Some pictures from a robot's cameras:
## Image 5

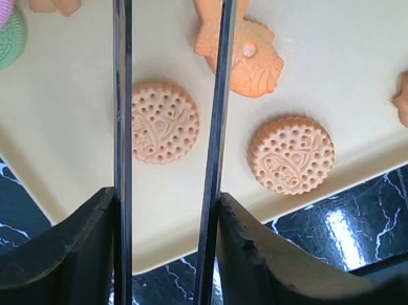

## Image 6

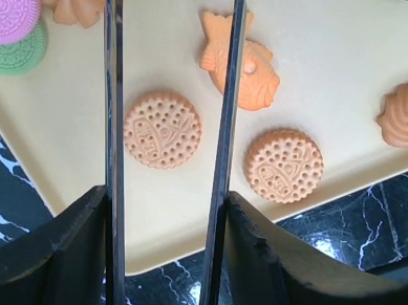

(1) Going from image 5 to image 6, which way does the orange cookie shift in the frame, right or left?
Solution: left
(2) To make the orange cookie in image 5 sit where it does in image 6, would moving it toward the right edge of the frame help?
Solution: no
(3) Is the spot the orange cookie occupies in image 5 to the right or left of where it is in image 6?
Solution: right
